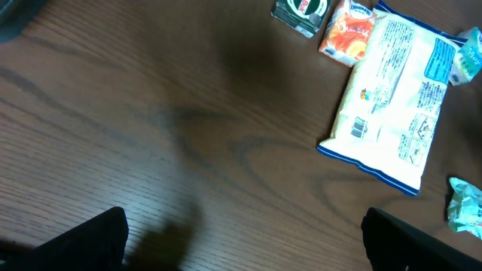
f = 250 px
In this picture, the mint packet at x=464, y=210 is left of the gripper or right?
Right, that's it.
What is the projected distance from the fingertips to the mint packet at x=464, y=210 along the approach direction?
0.193 m.
